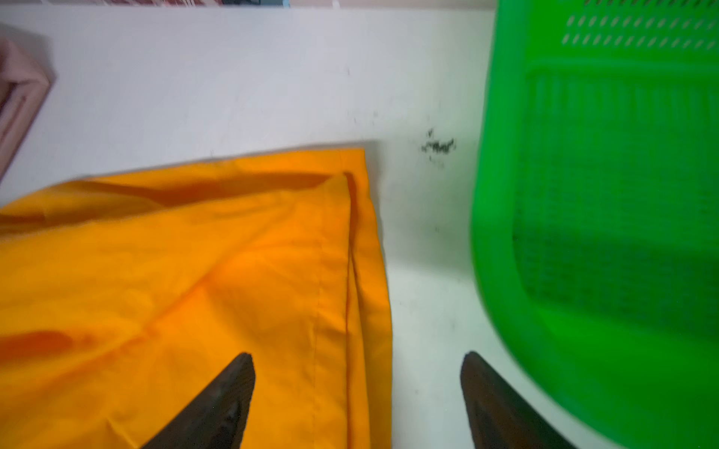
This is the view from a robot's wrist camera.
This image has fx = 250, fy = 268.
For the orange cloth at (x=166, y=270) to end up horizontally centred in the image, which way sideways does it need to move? right
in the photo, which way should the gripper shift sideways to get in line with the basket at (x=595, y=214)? right
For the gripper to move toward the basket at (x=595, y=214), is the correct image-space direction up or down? up
